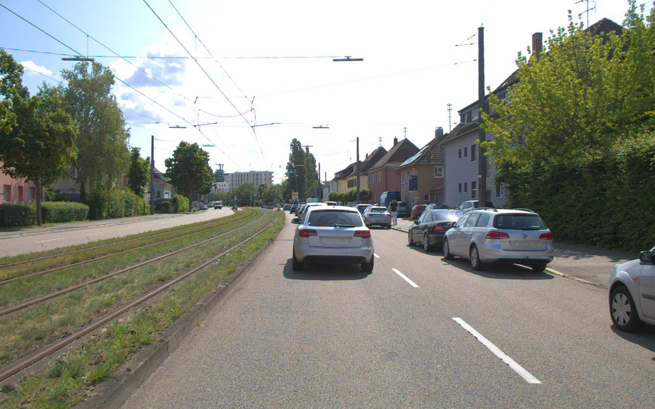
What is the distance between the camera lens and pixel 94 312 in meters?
7.08

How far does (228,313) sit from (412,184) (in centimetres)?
5635

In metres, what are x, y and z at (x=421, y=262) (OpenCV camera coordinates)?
(2.53, 1.50, 15.28)

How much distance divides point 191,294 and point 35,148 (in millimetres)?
33779

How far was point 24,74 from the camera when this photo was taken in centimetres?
3019

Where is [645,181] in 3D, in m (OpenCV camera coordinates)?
(9.28, -0.63, 16.40)

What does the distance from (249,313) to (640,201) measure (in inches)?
534

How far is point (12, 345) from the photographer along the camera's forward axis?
5.49m

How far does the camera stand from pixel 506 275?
1259cm

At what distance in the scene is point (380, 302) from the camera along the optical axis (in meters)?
8.95

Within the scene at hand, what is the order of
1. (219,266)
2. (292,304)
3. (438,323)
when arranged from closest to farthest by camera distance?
(438,323) < (292,304) < (219,266)

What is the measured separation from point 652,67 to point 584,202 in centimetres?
680

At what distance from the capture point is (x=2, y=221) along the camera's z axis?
1468 inches

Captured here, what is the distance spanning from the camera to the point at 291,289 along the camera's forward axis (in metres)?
10.1

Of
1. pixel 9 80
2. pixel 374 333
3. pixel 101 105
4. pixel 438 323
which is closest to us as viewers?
pixel 374 333

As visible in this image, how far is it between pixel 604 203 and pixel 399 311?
530 inches

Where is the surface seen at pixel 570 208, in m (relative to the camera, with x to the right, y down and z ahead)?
(8.97, 0.14, 20.76)

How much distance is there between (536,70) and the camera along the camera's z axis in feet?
71.2

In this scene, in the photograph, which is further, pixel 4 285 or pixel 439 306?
pixel 4 285

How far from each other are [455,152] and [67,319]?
44.4m

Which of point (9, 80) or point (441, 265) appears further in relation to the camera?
point (9, 80)

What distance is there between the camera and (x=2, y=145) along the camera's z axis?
3581 cm
